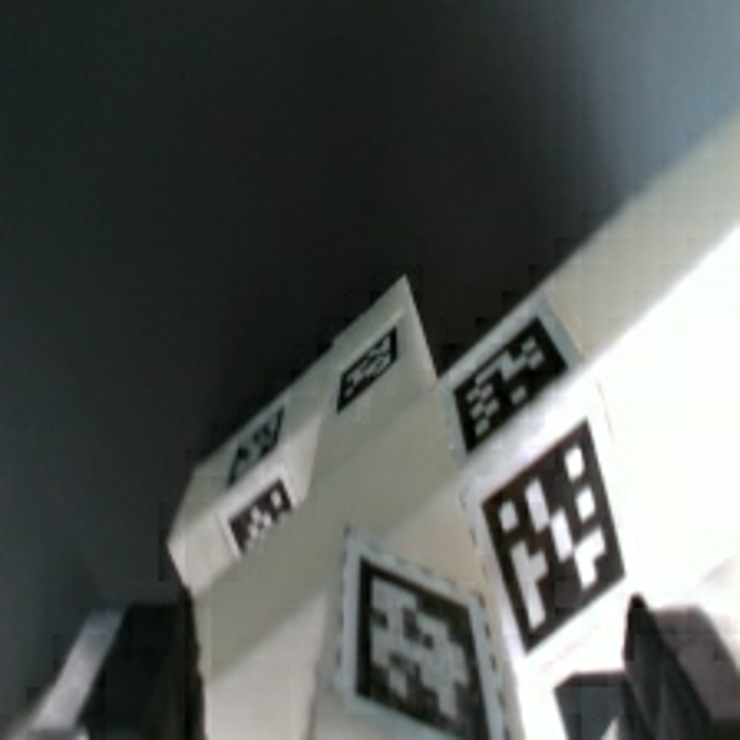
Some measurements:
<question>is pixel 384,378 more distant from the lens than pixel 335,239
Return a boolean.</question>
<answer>False</answer>
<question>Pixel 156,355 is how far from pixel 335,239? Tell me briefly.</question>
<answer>It comes to 2.8 inches.</answer>
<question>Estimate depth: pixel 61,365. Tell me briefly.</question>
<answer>The depth is 7.7 inches.</answer>
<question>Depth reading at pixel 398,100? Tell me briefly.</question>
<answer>Around 7.0 inches.</answer>
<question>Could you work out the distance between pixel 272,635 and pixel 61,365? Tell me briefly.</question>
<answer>Roughly 5.6 inches.</answer>
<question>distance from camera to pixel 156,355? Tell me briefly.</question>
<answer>Roughly 7.7 inches.</answer>
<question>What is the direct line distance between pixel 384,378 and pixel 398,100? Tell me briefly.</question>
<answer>I get 2.5 inches.</answer>
